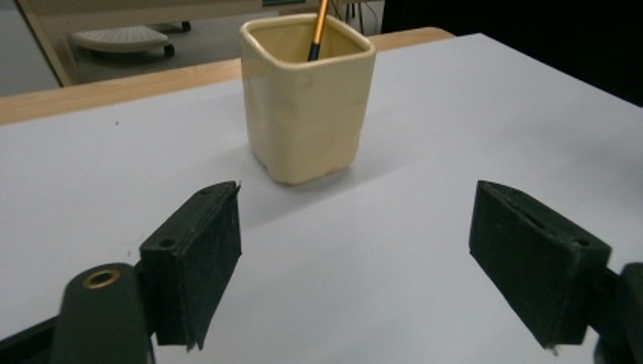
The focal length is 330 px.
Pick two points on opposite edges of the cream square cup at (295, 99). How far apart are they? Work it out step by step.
Real size ≈ 9.9 cm
Edges: (244, 103), (368, 94)
Size in the image = sqrt((368 - 244)^2 + (103 - 94)^2) = 124 px
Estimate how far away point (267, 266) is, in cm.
22.6
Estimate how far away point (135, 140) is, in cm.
30.6
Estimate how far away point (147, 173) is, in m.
0.278
